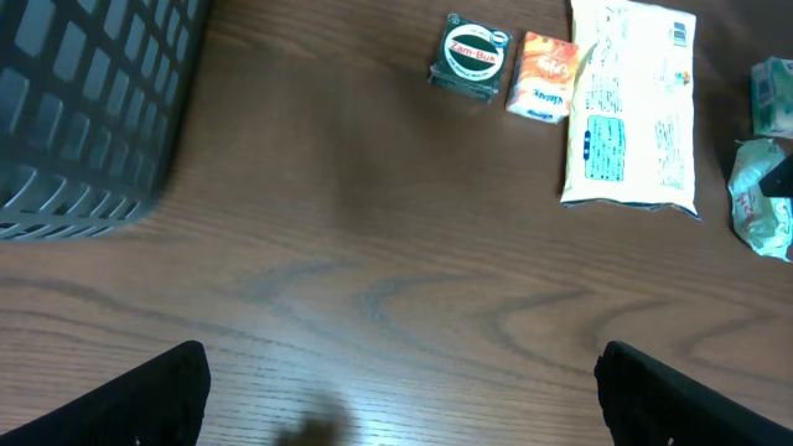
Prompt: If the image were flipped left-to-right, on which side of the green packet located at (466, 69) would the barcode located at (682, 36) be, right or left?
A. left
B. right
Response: A

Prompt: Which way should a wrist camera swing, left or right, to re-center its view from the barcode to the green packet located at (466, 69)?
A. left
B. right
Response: A

